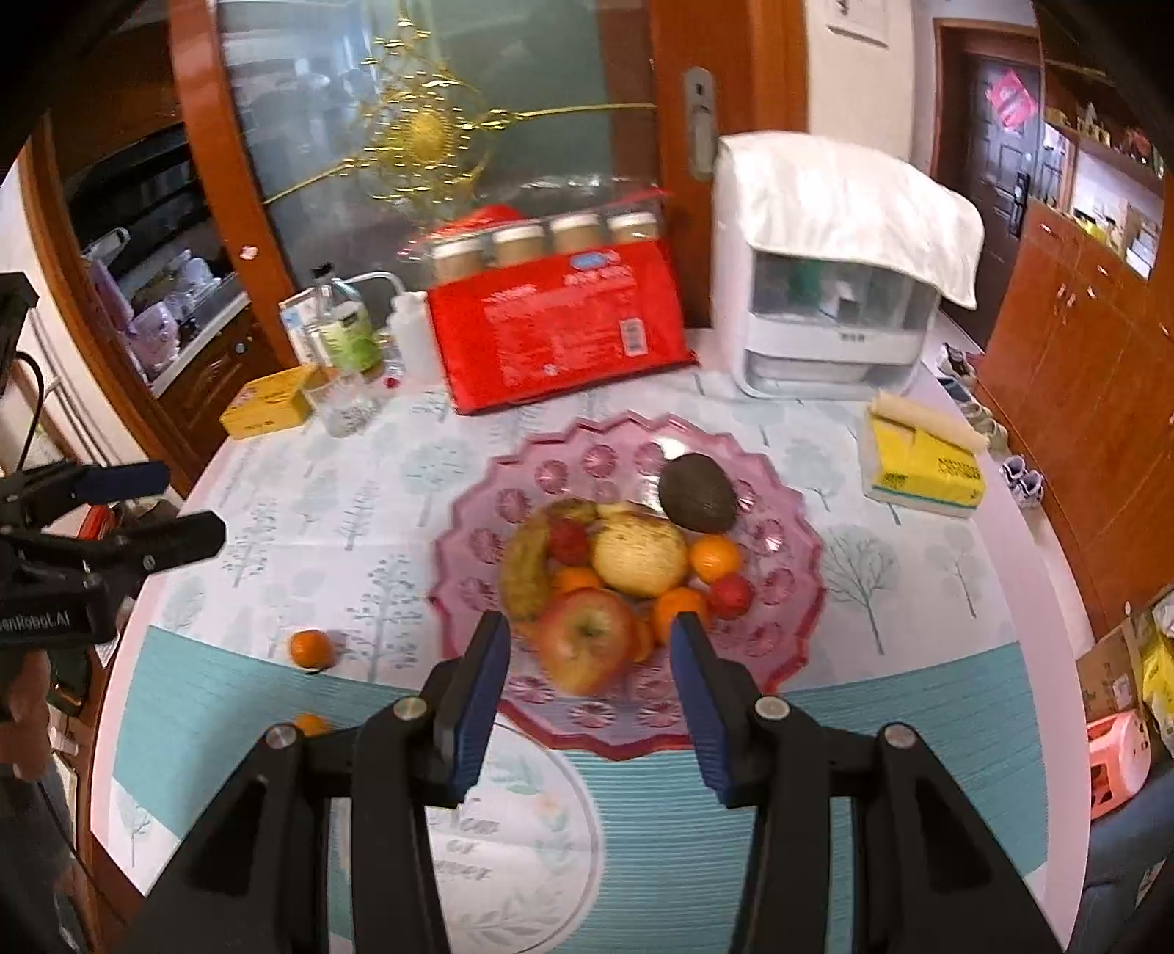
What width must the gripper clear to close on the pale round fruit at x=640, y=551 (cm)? 6.9 cm
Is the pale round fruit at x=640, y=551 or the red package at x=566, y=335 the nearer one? The pale round fruit
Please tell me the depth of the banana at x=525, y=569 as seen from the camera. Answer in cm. 31.8 cm
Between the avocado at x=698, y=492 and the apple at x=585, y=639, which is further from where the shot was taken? The avocado
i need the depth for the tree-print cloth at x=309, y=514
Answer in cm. 44.6 cm
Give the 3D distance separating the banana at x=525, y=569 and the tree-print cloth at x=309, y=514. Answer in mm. 308 mm
